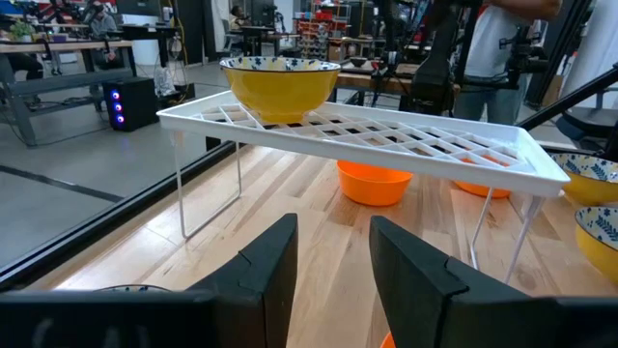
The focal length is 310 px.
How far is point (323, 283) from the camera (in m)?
0.324
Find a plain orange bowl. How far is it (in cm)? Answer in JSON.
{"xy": [374, 185], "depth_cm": 44.0}
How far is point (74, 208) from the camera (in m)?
1.910
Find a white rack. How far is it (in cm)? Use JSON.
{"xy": [477, 153], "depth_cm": 27.9}
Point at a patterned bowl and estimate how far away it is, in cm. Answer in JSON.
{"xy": [282, 86], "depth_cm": 27.7}
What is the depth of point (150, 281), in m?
0.315
